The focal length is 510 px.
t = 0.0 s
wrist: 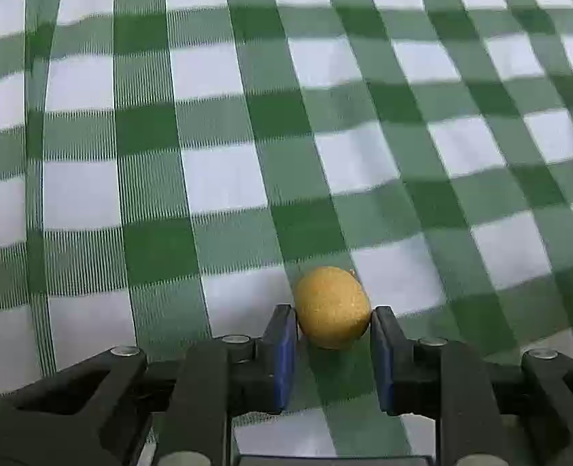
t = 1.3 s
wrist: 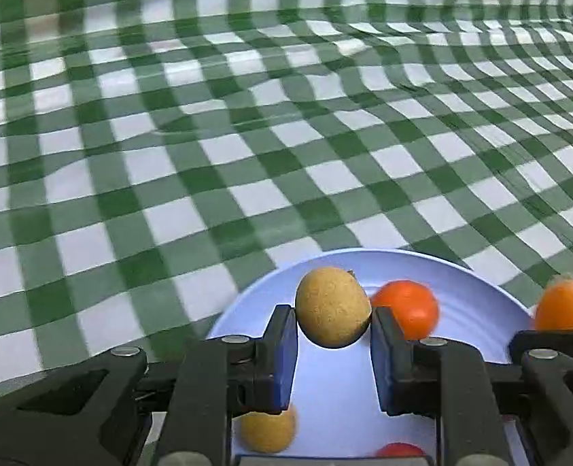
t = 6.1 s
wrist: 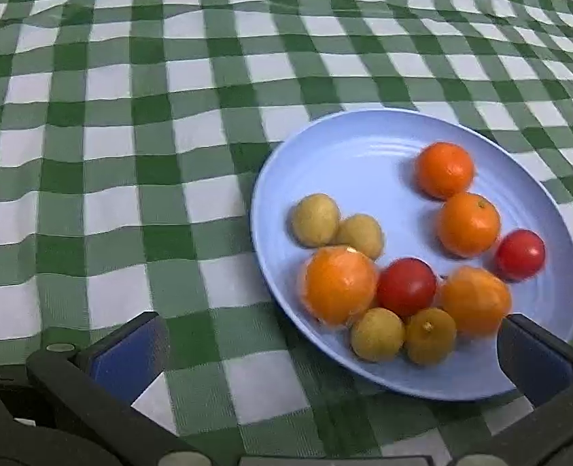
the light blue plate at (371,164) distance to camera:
32.4 cm
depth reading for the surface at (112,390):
10.7 cm
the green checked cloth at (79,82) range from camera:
33.4 cm
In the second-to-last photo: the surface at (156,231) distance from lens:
31.5 cm
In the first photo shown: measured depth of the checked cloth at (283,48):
24.6 cm
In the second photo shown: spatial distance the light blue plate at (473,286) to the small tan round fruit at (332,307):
16.6 cm
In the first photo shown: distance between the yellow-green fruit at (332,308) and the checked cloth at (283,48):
15.1 cm
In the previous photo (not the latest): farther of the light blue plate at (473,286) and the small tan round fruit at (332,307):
The light blue plate
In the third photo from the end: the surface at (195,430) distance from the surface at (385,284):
14.1 cm
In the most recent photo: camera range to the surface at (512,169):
31.8 cm
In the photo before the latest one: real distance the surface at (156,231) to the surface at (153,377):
22.4 cm
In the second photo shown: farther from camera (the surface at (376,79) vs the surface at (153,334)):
The surface at (376,79)
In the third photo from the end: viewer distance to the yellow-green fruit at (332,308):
15.2 cm
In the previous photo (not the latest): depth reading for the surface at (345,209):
35.2 cm
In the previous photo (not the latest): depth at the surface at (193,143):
37.9 cm
